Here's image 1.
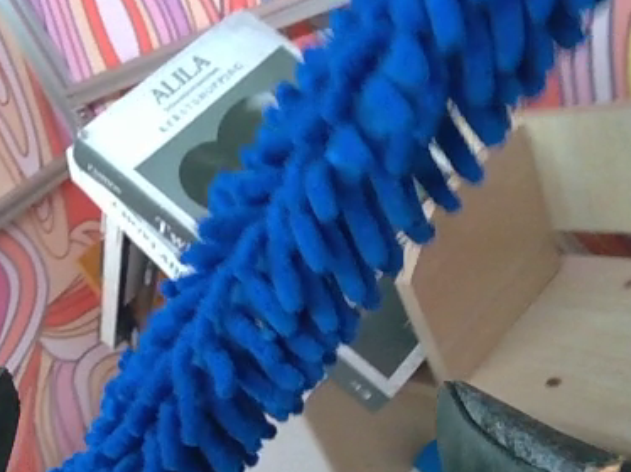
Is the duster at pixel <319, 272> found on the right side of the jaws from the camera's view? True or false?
True.

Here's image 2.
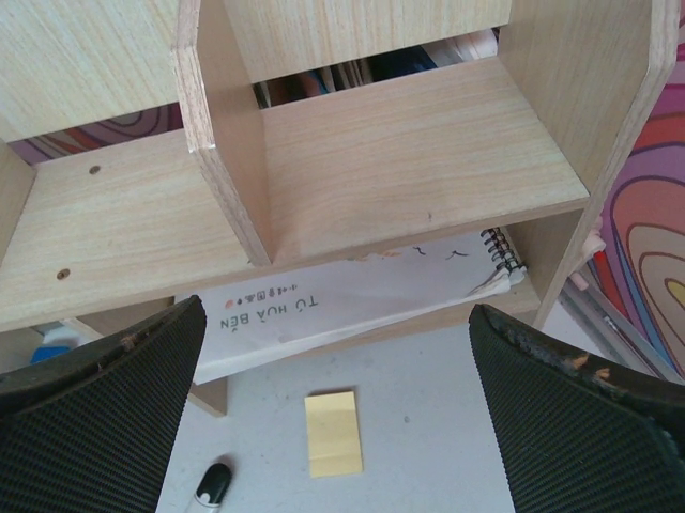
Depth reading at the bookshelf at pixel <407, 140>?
Looks like 27.9cm.

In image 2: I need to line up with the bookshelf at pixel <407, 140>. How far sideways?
It's 4.3cm right.

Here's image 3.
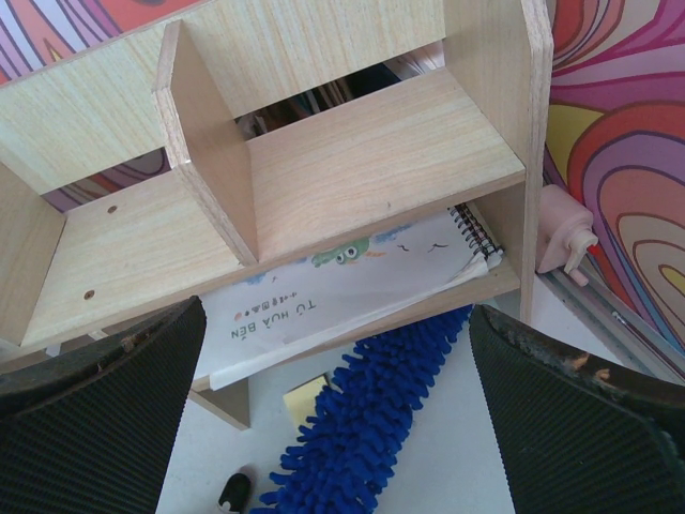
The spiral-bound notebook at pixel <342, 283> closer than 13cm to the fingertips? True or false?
False.

